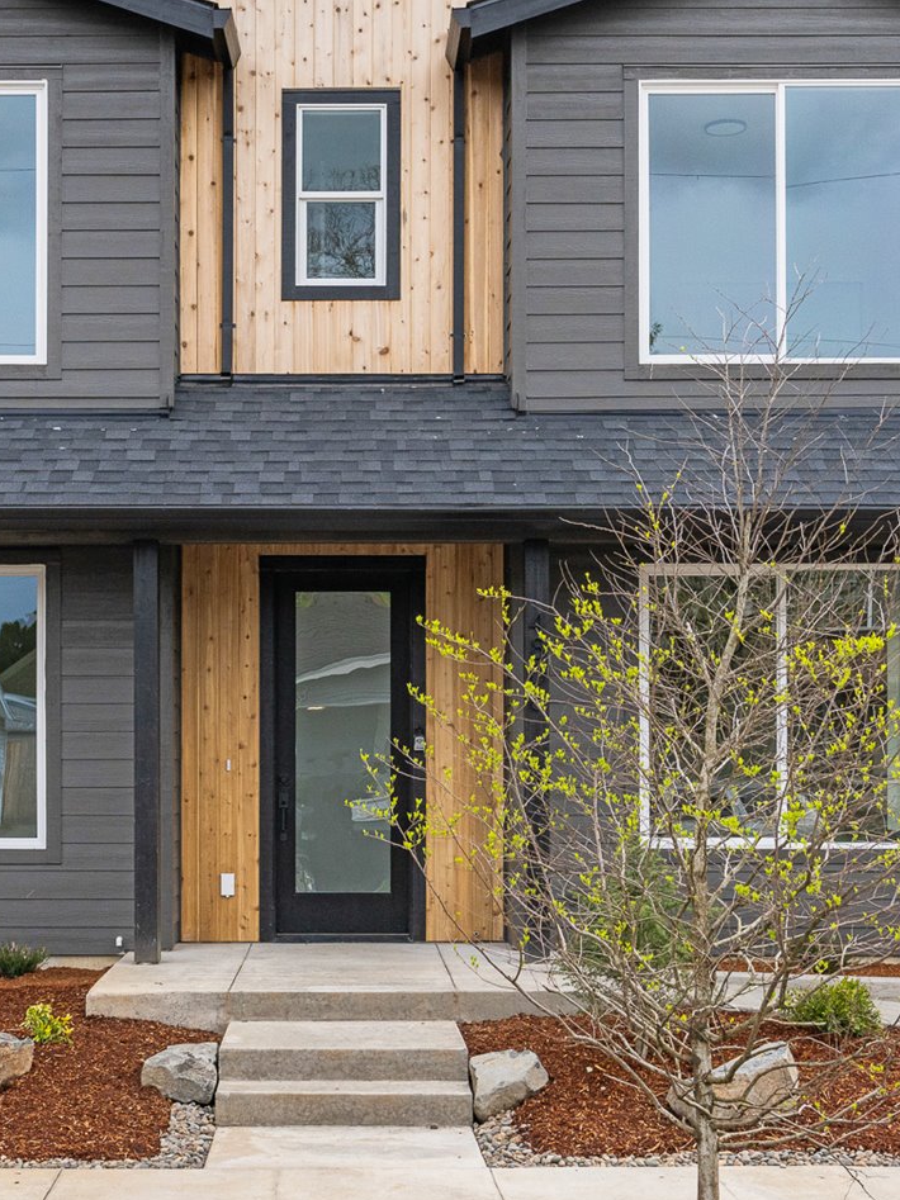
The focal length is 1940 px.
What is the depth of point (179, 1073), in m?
8.289
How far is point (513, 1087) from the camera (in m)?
8.086
